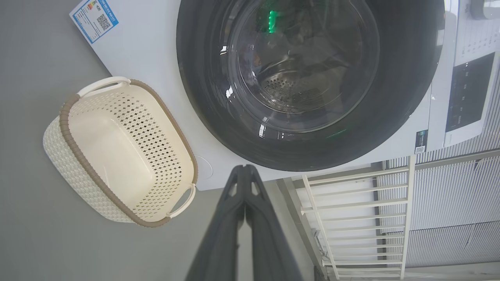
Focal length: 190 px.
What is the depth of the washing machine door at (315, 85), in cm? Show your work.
Real size ≈ 45.8 cm
Endpoints: (183, 85), (429, 85)
Size in the image = 429 − 183 = 246 px
Depth = focal length × real size ÷ size in the image = 190 × 45.8 ÷ 246 = 35.4 cm
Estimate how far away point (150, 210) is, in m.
0.412
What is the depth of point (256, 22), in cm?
37.6
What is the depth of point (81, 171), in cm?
27.7
